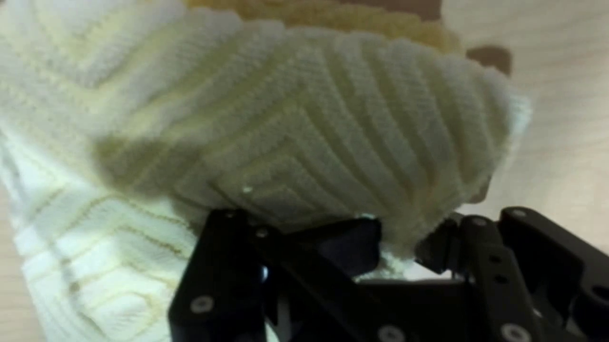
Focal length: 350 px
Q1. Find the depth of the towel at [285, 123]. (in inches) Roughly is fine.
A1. ~5in

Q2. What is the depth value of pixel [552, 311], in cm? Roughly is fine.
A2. ~11cm

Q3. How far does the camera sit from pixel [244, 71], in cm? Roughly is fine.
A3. ~12cm

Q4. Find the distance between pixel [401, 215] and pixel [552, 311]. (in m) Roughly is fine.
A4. ~0.06m

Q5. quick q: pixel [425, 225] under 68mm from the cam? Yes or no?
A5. no

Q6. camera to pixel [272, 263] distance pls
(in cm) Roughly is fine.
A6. ~10cm

